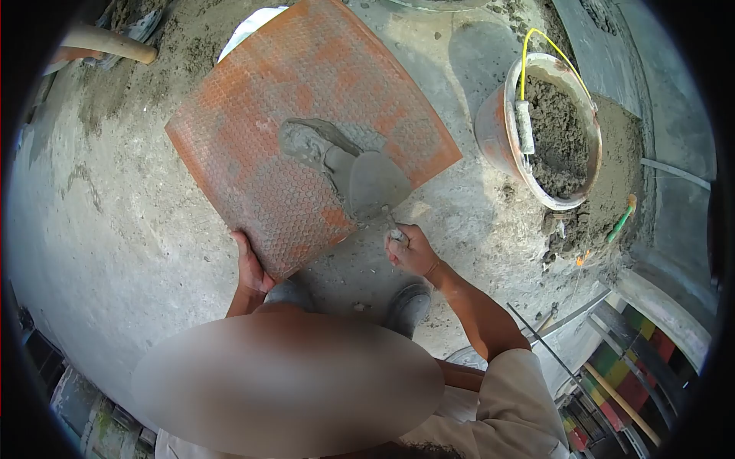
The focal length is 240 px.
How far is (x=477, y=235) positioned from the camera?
57.3 centimetres

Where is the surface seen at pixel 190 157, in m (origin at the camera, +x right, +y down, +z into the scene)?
(-0.323, -0.140, 0.324)

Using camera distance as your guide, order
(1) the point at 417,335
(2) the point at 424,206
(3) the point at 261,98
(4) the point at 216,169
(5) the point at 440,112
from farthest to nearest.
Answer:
(1) the point at 417,335, (2) the point at 424,206, (5) the point at 440,112, (4) the point at 216,169, (3) the point at 261,98

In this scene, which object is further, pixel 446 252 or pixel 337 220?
pixel 446 252

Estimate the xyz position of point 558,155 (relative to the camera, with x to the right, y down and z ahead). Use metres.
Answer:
(0.401, -0.165, 0.351)

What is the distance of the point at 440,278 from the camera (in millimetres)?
395

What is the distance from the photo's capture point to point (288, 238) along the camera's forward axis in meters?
0.384

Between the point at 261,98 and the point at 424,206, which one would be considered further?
the point at 424,206

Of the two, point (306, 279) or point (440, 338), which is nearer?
point (306, 279)

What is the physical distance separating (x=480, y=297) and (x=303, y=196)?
345 millimetres

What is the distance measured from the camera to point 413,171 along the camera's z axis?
356 mm

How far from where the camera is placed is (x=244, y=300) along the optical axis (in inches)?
14.68

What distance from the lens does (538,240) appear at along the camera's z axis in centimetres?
56.4

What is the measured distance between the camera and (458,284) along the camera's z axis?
0.376 meters

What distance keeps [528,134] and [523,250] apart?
1.475ft

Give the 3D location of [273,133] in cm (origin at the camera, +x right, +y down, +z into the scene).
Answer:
(-14.7, -15.7, 32.5)

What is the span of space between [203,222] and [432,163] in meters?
0.535

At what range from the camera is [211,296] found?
55.2 cm

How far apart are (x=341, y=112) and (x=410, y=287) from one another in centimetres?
45.4

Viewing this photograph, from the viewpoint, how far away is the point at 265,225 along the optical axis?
37.4 centimetres

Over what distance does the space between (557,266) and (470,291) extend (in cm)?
62.9

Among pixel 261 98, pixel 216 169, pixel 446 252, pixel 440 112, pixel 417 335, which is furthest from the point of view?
pixel 417 335

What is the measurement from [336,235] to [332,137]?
6.19 inches
